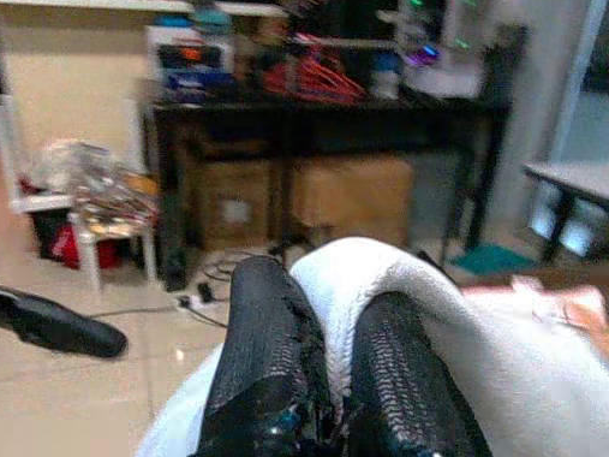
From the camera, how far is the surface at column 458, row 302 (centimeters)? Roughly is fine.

9 centimeters.

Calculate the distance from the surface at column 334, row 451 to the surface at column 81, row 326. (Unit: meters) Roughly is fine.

Best guess: 0.22 meters.

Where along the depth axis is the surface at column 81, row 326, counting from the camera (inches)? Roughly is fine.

It's 9 inches away.

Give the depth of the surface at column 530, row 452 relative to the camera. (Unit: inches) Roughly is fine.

4 inches.

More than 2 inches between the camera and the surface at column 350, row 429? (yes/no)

yes

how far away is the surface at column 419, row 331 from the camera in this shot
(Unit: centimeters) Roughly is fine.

That's 7 centimeters.

